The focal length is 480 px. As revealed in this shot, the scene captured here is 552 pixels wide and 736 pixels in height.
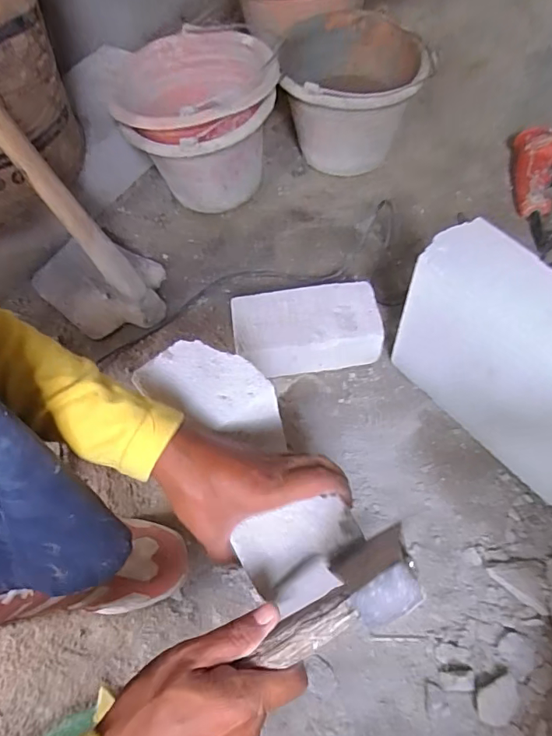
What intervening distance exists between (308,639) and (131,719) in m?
0.115

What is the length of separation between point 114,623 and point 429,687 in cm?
36.4

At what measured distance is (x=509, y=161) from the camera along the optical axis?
894mm

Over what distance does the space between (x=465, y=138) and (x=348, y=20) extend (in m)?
0.289

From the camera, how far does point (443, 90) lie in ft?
3.262

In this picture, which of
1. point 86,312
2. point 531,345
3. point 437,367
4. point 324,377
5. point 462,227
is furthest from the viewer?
point 86,312

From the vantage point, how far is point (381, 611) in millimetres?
275

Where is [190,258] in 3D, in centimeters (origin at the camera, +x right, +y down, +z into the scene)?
(-14.0, -17.0, 83.2)

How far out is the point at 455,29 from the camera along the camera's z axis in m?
1.043

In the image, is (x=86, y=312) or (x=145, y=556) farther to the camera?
(x=86, y=312)

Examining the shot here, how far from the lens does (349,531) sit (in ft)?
1.238

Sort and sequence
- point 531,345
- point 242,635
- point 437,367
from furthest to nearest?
point 437,367 → point 531,345 → point 242,635

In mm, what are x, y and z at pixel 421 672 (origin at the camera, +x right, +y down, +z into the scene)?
(159, 335, 473)

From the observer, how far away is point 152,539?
0.531m

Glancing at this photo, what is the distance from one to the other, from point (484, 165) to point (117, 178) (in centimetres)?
67.7

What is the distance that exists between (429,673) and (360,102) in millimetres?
775

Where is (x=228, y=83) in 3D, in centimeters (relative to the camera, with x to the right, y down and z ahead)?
(-7.6, -46.3, 87.1)

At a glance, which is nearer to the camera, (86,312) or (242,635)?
(242,635)

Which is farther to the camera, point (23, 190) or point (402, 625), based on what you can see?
point (23, 190)

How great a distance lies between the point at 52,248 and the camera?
867 mm

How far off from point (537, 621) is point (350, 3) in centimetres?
102.6

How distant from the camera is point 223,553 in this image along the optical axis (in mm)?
387

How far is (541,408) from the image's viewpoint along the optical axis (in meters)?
0.483
